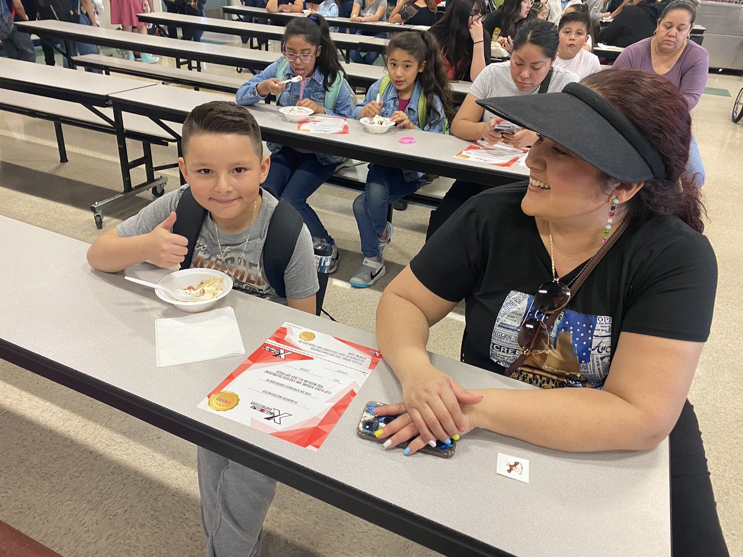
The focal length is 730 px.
Q: How far off is the black visor hat from whoever took this picture? Tell me briefly.
A: Depth: 101 centimetres.
Q: How far off is the boy's silver necklace from whoever took this picture? Tell me briefly.
A: Depth: 144 centimetres.
Q: How far off is the white paper napkin from whoever took this picture? Tell me briefly.
A: Depth: 122 centimetres.
Q: How far off is the decorated phone case from whoever took this picture? Tell me briefly.
A: Depth: 107 centimetres.
Q: How far off is the white foam bowl located at (192, 281) from whoever took this picture? Tell me briefly.
A: Depth: 135 centimetres.
